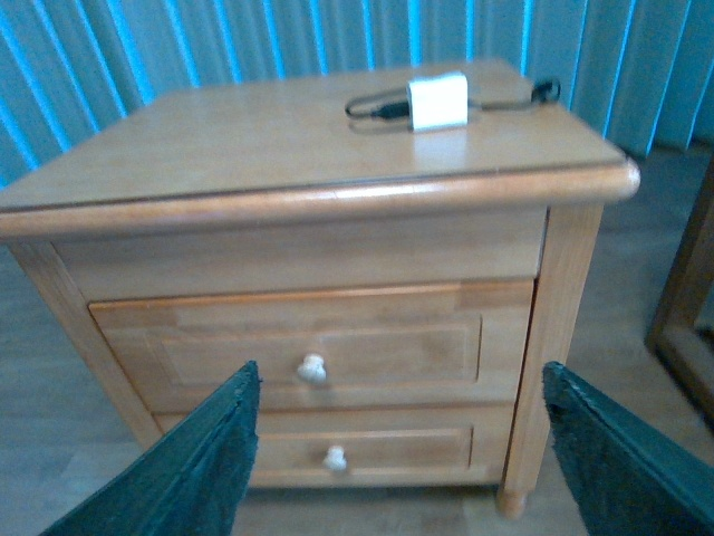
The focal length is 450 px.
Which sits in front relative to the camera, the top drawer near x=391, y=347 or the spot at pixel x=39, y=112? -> top drawer near x=391, y=347
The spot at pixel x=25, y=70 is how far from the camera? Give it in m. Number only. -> 1.236
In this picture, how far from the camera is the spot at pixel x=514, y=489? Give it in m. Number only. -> 0.524
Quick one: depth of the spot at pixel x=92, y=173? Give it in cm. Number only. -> 37.2
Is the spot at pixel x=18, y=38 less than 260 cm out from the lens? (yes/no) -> Yes.
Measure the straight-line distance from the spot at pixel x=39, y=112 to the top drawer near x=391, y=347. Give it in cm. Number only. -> 143.7
